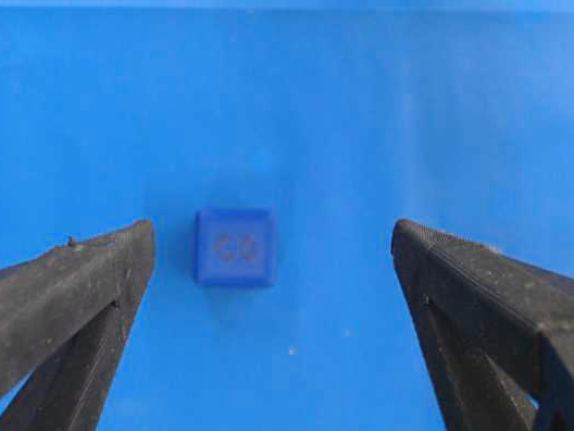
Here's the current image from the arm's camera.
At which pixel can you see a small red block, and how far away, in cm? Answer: There isn't a small red block in this view.
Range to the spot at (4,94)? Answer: 36.6 centimetres
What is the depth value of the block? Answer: 33.3 centimetres
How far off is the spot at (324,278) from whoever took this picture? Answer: 37.9 centimetres
